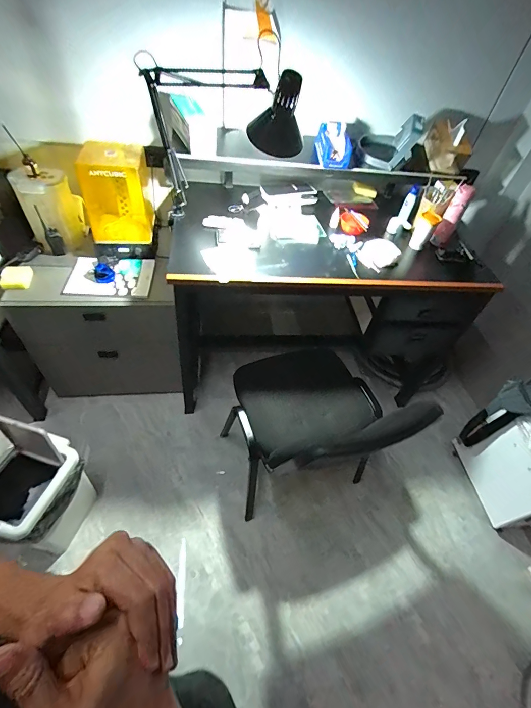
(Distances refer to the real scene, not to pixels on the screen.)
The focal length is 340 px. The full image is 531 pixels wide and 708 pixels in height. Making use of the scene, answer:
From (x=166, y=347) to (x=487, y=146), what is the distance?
1.630 metres

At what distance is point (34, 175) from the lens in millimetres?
1206

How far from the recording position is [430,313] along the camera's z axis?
127.1 cm

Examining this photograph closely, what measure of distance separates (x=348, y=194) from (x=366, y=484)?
1281 mm

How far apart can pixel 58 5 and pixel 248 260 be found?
2.316 feet

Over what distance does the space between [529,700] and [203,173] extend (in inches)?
84.24

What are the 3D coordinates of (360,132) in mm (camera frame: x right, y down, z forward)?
(364, -850, 1306)

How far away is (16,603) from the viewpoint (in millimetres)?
282

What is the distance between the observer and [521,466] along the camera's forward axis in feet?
4.185

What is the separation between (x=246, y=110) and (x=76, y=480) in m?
1.392

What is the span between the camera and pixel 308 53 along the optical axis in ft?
4.231

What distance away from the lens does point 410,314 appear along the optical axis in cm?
128.7

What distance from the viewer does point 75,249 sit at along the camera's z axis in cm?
138.8

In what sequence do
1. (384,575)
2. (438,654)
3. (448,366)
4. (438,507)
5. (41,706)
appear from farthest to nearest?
(448,366), (438,507), (384,575), (438,654), (41,706)

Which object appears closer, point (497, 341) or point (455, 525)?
point (455, 525)

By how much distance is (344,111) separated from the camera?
60.89 inches

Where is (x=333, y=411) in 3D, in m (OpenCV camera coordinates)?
(0.234, 0.196, 1.165)

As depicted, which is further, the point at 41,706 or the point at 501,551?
the point at 501,551

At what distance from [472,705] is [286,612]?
0.671 m

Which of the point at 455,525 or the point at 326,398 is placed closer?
the point at 326,398

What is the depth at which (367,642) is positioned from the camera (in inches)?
45.81

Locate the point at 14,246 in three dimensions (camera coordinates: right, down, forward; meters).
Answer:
(-0.938, -0.402, 1.277)

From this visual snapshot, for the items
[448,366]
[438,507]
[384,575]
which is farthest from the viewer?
[448,366]
